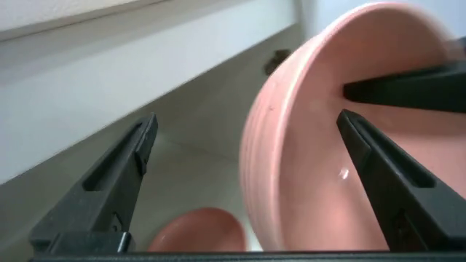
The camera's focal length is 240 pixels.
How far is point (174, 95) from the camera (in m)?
0.537
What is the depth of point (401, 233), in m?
0.083
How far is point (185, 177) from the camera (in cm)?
55.1
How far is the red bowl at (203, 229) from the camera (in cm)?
38.5
